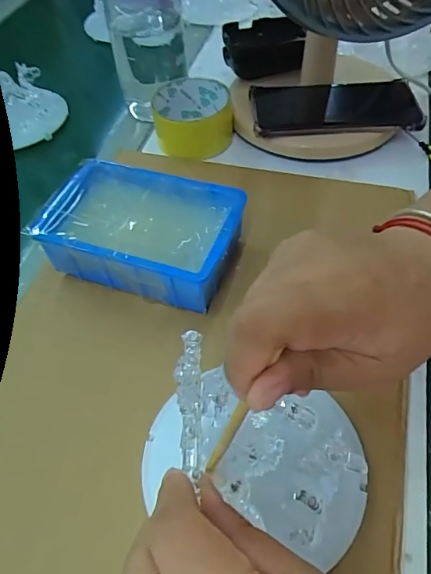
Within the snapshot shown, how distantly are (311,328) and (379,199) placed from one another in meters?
0.317

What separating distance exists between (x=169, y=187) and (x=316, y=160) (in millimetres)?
169

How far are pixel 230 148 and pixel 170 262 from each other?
0.185m

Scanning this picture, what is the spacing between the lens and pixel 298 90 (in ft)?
1.589

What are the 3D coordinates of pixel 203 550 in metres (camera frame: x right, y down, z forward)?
(-0.004, 0.079, 0.135)

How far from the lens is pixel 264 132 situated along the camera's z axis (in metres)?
0.440

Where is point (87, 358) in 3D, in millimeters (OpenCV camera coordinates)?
(-99, 55, 347)

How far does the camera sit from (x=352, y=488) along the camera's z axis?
10.11 inches

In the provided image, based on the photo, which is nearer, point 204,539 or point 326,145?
point 204,539

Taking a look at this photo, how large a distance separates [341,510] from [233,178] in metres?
0.323

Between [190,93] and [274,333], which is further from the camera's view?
[190,93]

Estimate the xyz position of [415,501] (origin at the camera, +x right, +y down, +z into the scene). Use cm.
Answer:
(11.7, 12.6, 26.2)

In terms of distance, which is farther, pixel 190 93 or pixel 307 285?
pixel 190 93

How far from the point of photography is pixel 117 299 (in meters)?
0.358

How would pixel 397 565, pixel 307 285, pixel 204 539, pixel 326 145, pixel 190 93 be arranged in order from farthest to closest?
pixel 190 93 > pixel 326 145 > pixel 397 565 > pixel 307 285 > pixel 204 539

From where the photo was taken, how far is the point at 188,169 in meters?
0.465

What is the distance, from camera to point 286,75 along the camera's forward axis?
525mm

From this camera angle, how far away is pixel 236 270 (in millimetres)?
373

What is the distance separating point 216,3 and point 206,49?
117 mm

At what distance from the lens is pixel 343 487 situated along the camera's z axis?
0.833 feet

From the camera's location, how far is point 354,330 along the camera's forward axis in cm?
15.6

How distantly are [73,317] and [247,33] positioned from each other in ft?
1.234

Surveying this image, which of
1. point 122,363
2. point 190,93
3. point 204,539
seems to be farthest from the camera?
point 190,93
